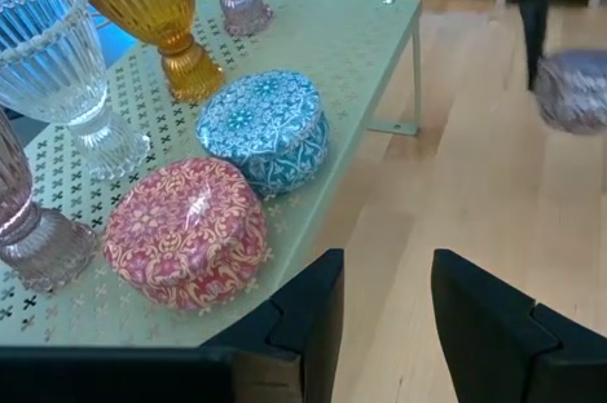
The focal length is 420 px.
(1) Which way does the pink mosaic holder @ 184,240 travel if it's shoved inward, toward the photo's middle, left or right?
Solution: Right.
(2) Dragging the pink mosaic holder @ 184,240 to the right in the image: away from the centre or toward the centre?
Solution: Toward the centre.
